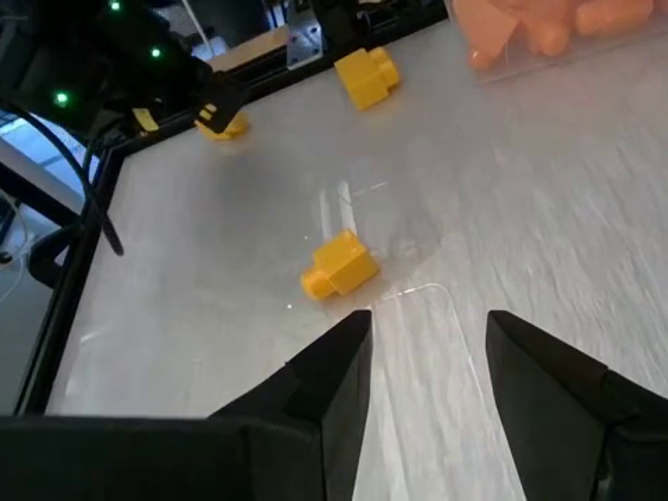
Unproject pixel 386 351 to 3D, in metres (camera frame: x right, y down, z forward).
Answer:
(0.039, 0.074, 0.326)

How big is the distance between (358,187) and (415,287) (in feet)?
0.43

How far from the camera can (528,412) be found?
7.7 cm

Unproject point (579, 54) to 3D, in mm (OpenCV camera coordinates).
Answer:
(233, -186, 406)

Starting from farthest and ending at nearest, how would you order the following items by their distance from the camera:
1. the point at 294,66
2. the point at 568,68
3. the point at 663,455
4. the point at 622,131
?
1. the point at 294,66
2. the point at 568,68
3. the point at 622,131
4. the point at 663,455

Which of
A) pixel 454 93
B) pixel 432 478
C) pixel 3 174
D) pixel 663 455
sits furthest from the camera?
pixel 3 174

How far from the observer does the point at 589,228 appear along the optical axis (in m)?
0.31

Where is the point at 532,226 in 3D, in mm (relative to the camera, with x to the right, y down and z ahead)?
(151, -19, 331)

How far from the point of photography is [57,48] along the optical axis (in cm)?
34.4

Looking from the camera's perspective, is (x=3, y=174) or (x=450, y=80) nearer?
(x=450, y=80)

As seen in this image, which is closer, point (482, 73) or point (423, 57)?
point (482, 73)

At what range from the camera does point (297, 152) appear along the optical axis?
50.3 centimetres

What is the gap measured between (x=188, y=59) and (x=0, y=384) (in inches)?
78.43

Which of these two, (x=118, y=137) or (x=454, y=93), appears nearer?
(x=454, y=93)

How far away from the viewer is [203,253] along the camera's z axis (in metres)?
0.47

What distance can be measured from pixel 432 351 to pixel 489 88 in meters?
0.28

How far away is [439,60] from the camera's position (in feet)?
1.61

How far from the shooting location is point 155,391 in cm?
39.8

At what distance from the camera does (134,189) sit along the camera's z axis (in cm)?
60.0

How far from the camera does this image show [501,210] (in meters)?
0.35

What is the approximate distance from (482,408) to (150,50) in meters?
0.39

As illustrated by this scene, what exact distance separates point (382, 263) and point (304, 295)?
0.07 meters

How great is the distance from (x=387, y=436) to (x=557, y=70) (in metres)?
0.36
